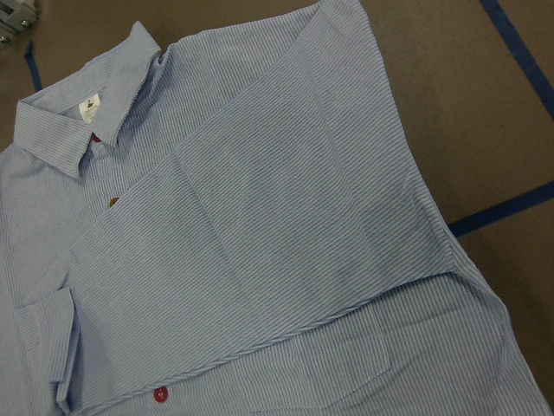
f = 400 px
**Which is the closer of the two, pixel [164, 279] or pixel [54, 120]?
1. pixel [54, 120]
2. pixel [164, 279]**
2. pixel [164, 279]

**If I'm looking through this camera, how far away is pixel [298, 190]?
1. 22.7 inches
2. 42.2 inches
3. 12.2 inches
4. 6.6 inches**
3. 12.2 inches

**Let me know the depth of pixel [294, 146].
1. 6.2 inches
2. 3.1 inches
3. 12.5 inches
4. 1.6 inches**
3. 12.5 inches

